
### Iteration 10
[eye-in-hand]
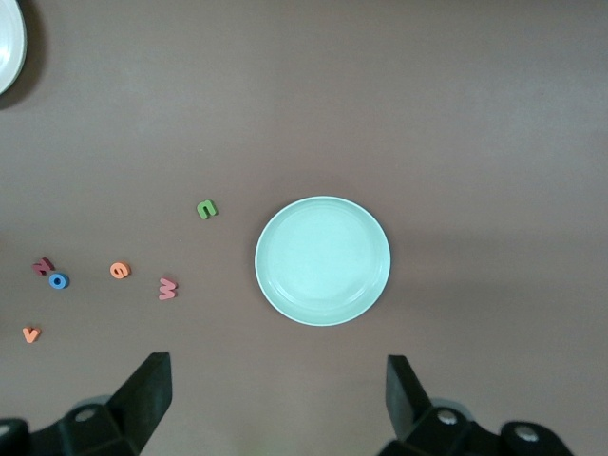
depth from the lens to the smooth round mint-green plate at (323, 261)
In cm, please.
It's roughly 55.9 cm from the lens.


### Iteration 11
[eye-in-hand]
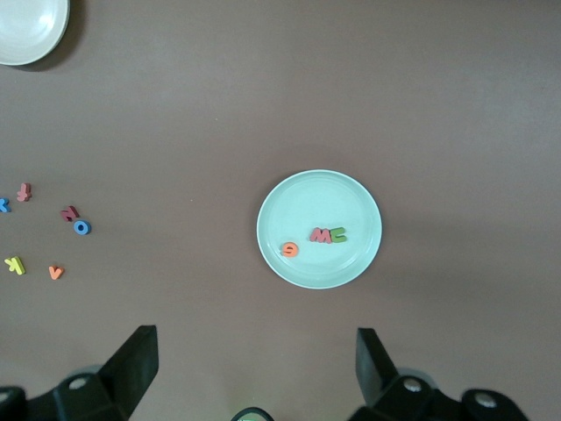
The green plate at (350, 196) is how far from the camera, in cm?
Roughly 54.0 cm from the viewpoint.

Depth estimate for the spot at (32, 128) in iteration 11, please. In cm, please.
The depth is 56.0 cm.

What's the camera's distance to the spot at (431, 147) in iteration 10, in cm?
Around 52.8 cm.

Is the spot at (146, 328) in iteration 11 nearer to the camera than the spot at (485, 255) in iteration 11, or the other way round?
Looks like the spot at (146, 328) in iteration 11.

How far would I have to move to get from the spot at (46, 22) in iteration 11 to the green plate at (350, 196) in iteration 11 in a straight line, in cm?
Around 53.5 cm.

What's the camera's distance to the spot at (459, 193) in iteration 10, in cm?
Approximately 54.2 cm.

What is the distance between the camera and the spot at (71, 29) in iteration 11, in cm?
Roughly 51.9 cm from the viewpoint.

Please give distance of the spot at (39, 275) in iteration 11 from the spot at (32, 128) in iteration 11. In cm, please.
They're about 26.9 cm apart.

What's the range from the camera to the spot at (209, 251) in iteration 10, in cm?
It's about 56.2 cm away.

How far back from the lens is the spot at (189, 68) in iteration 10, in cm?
It's 50.7 cm away.

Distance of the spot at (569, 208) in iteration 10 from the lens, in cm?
54.5 cm, roughly.

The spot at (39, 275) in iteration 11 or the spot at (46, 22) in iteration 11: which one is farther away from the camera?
That would be the spot at (39, 275) in iteration 11.

